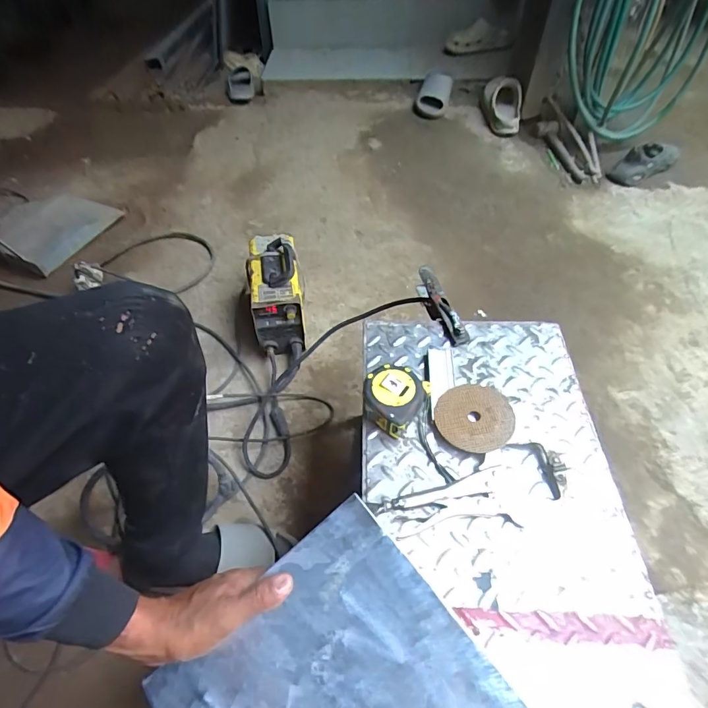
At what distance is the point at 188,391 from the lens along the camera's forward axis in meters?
0.447

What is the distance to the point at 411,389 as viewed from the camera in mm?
557

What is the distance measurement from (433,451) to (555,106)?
5.243ft

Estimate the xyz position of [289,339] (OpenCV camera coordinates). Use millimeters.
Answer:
(-141, -32, 955)

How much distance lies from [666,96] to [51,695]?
2.282 metres

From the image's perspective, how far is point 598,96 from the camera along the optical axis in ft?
5.190

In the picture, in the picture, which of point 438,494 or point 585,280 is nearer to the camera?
point 438,494

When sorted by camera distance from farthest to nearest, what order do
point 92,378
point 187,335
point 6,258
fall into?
1. point 6,258
2. point 187,335
3. point 92,378

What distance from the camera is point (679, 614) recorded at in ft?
2.296

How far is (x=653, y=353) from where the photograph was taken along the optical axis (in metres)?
1.017

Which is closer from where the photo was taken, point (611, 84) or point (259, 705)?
point (259, 705)

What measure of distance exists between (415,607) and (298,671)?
0.380 feet

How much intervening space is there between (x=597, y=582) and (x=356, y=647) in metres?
0.262

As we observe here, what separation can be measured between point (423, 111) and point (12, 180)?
1461 millimetres

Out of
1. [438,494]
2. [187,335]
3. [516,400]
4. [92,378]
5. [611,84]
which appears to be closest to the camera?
[92,378]

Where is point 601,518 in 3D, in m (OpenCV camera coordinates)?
(0.280, 0.186, 0.493)

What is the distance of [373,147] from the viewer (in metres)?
1.524

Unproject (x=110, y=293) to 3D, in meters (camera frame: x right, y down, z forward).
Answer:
(-0.211, -0.053, 0.378)

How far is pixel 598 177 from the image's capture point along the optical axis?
58.87 inches

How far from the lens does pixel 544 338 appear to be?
65.6 centimetres

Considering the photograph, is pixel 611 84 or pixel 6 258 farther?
pixel 611 84

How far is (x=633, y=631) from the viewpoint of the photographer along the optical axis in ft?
1.403

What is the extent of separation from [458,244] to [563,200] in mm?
476
